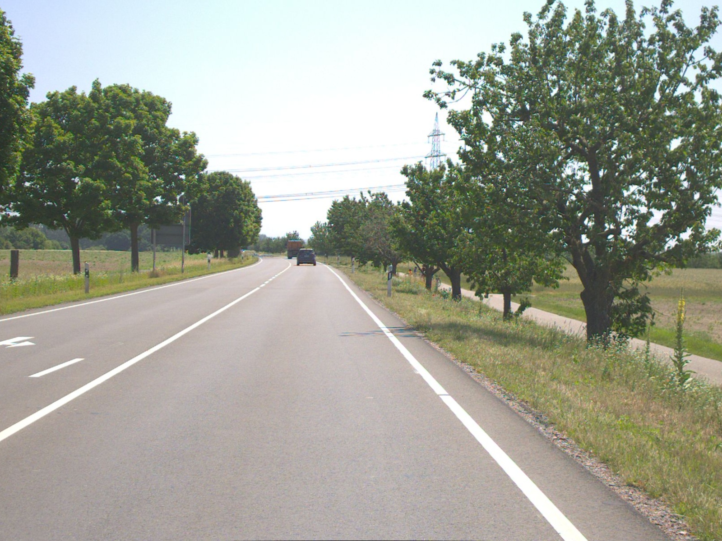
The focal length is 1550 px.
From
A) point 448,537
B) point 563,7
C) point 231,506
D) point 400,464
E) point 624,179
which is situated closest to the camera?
point 448,537

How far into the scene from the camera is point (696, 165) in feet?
100

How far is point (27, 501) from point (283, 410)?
544cm

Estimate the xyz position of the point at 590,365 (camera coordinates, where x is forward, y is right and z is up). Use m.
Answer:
(22.33, 3.31, -1.36)

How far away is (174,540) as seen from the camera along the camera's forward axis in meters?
8.05

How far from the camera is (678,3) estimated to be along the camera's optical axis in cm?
2801

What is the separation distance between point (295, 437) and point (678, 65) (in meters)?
17.2

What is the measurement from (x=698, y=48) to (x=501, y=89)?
4.90 meters

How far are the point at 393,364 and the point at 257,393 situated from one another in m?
4.31

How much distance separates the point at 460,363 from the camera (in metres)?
20.5

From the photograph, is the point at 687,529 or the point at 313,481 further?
the point at 313,481

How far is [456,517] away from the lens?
8809 mm

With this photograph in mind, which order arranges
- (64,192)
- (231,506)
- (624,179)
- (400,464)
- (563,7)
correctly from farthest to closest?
(64,192)
(563,7)
(624,179)
(400,464)
(231,506)

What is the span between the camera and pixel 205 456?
1139cm

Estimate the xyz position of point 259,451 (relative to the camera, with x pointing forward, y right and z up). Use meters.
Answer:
(11.60, -0.76, -1.35)

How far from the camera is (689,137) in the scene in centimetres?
2696

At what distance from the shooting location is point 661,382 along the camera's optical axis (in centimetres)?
1872

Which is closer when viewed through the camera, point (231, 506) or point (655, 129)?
point (231, 506)

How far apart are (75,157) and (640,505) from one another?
58156 mm

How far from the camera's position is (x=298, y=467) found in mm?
10865

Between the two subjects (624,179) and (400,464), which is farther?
(624,179)

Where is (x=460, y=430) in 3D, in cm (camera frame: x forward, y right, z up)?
(1300, 84, -134)

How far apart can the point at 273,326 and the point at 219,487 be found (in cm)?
2004
